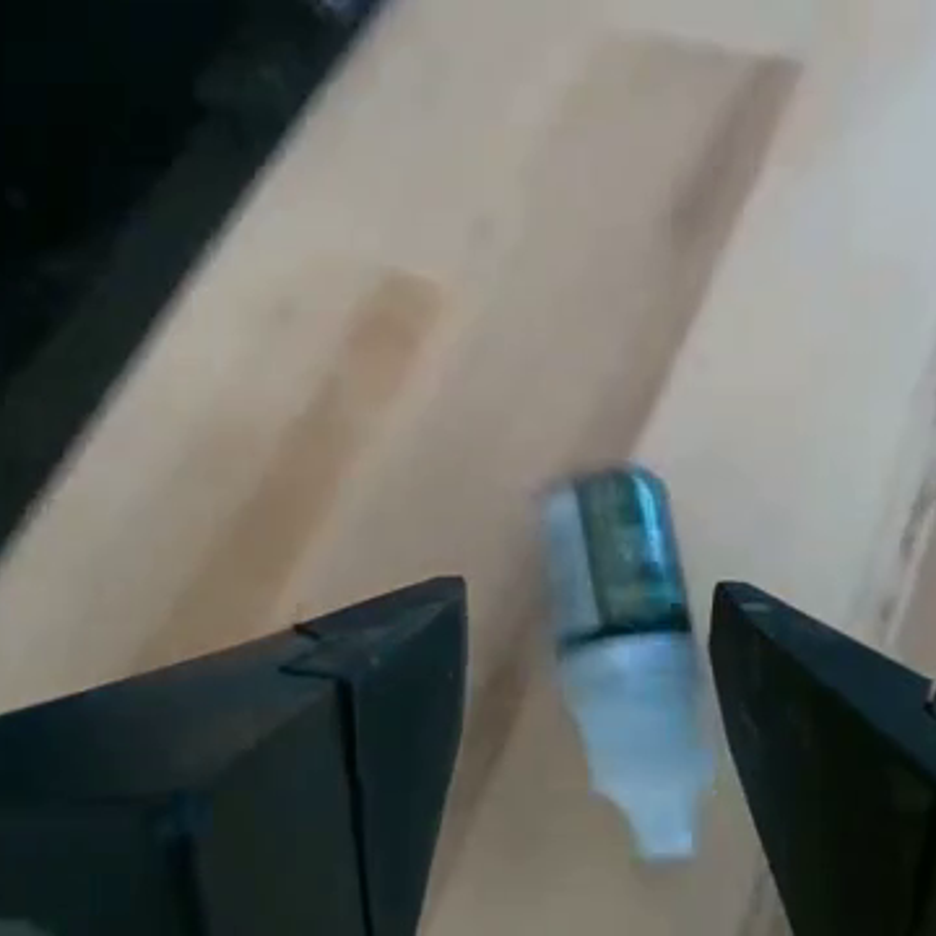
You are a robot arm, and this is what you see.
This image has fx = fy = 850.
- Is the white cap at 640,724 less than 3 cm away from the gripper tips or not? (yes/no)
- Yes
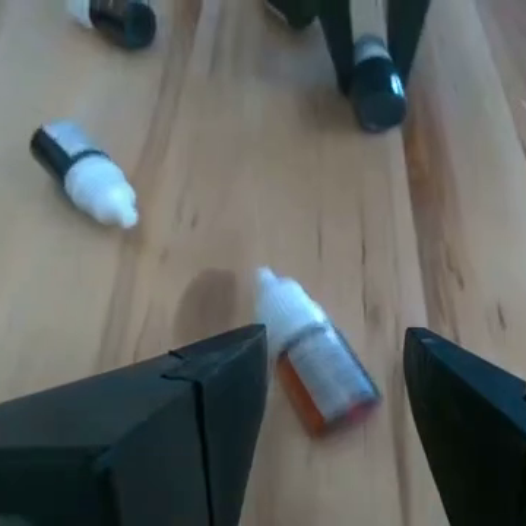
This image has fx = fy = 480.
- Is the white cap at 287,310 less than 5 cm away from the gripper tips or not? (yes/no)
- Yes
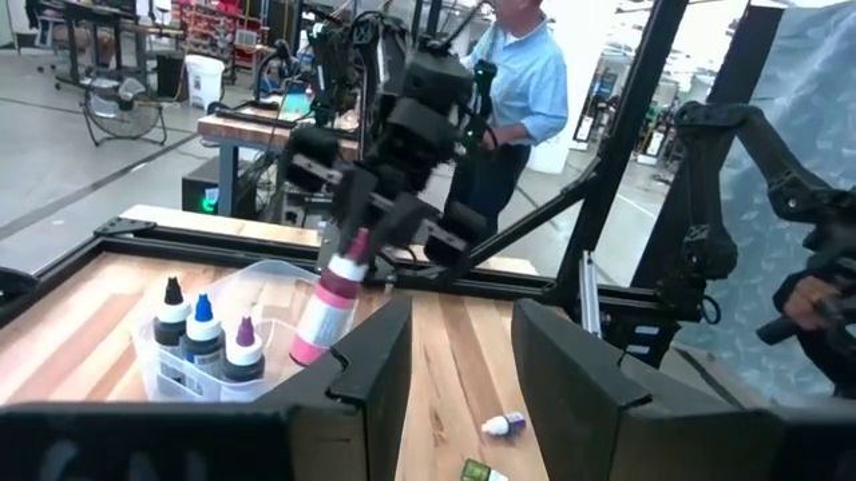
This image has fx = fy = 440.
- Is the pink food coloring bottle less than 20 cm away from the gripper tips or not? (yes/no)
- No
